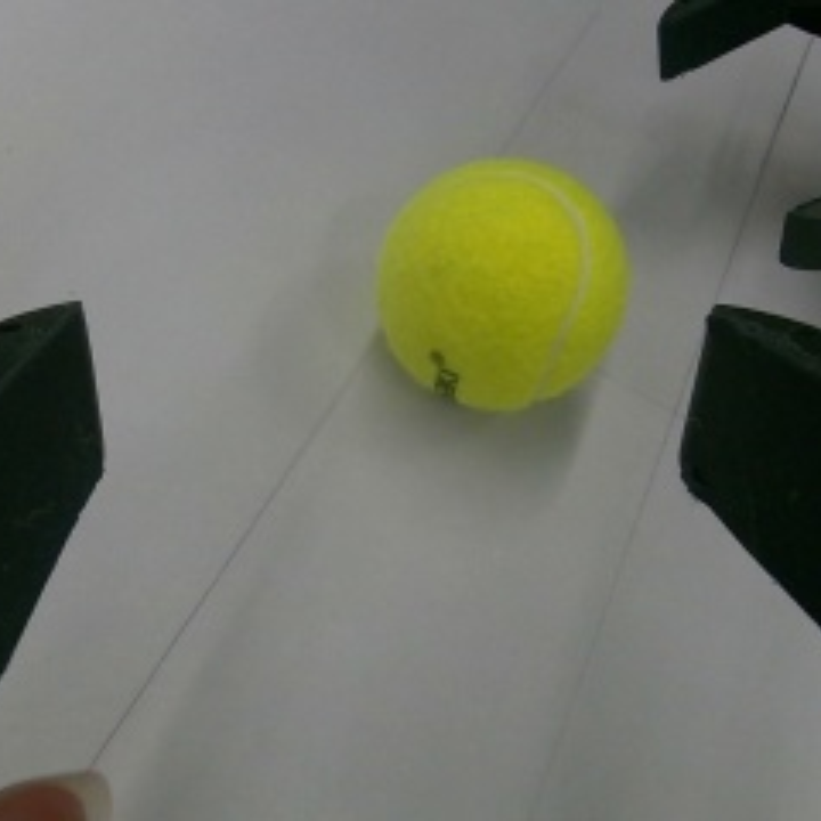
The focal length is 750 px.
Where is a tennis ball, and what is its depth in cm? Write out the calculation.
Pixel: (504, 275)
Edge pixels: (378, 283), (627, 283)
Span in pixels = 627 - 378 = 249 px
Actual span ≈ 6.3 cm
Depth = focal length * actual span / span in pixels = 750 * 6.3 / 249 = 19.0 cm
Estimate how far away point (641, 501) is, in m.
0.219
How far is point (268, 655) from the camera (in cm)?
17.9
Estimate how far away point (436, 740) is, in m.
0.176
